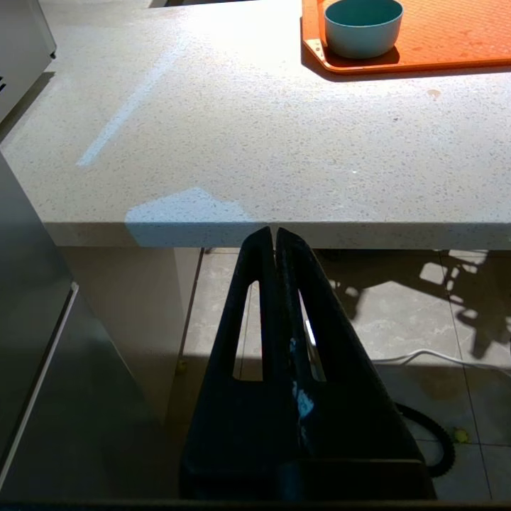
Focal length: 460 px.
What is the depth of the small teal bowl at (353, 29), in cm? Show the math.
True span ≈ 9.9 cm
Endpoints: (326, 29), (399, 29)
Apparent span = 399 − 326 = 73 px
Depth = focal length × true span ÷ apparent span = 460 × 9.9 ÷ 73 = 62.4 cm
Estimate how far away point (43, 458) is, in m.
0.420
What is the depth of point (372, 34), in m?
0.619
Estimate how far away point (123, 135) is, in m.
0.597
